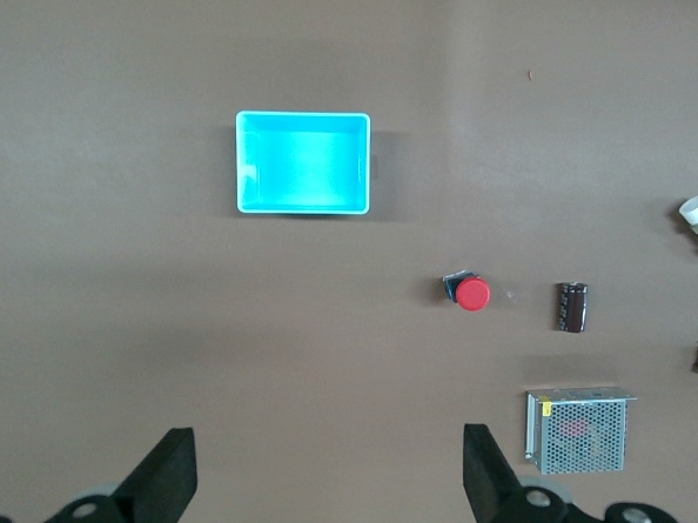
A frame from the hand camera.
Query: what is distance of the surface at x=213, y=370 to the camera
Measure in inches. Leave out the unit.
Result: 23.3
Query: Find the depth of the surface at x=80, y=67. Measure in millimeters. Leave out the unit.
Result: 550
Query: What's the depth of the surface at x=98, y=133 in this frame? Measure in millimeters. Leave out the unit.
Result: 559
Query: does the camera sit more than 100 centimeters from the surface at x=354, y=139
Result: no
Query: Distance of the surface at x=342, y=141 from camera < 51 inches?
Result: yes
